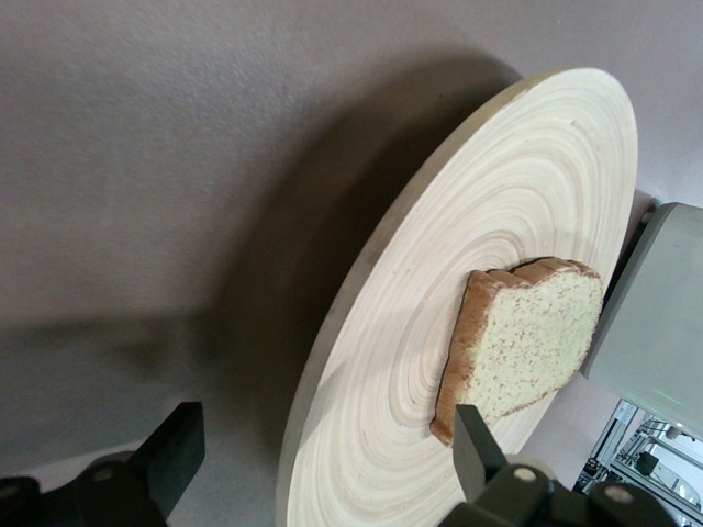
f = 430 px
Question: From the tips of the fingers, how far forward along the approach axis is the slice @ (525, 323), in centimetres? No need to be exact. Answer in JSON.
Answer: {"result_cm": 9}

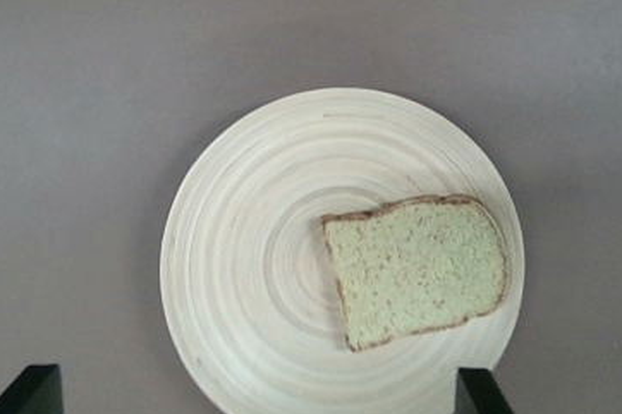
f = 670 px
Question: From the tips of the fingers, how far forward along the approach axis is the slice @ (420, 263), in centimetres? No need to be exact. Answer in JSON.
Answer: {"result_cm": 39}

